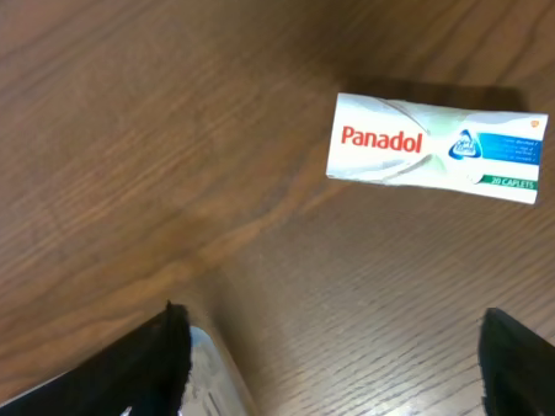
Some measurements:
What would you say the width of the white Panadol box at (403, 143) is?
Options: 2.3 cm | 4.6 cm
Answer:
4.6 cm
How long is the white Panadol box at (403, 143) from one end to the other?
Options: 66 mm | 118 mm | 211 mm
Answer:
118 mm
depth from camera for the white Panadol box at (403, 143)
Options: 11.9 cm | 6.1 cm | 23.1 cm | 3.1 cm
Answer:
23.1 cm
